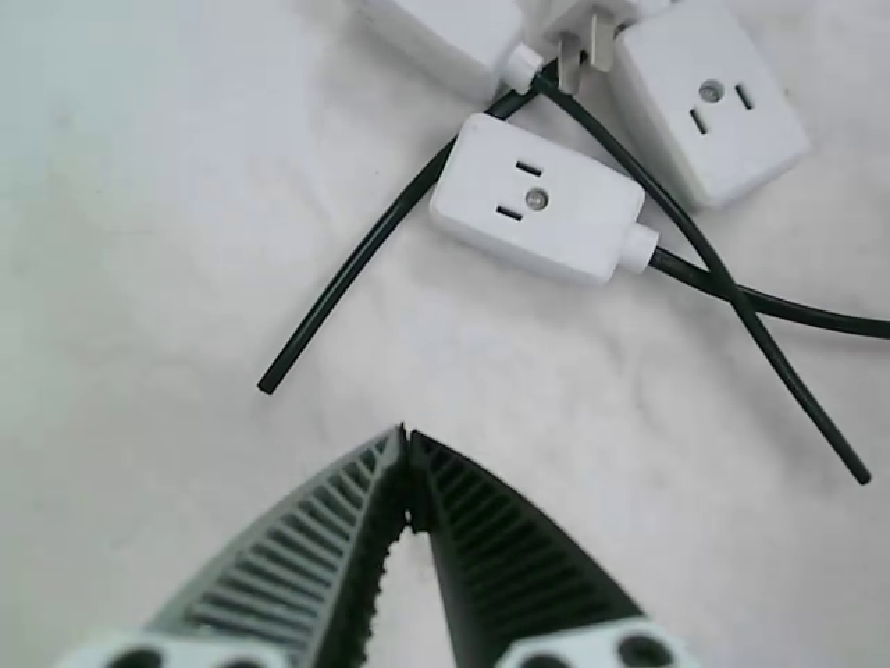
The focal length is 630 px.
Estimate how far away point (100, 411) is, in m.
0.177
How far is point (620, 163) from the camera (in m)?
0.153
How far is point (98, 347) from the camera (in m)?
0.176
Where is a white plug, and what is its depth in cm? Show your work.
Pixel: (523, 198)
Edge pixels: (447, 166), (652, 251)
Span in pixels = √((652 − 447)² + (251 − 166)²) = 222 px
Real span ≈ 5.3 cm
Depth = focal length × real span / span in pixels = 630 × 5.3 / 222 = 15.0 cm
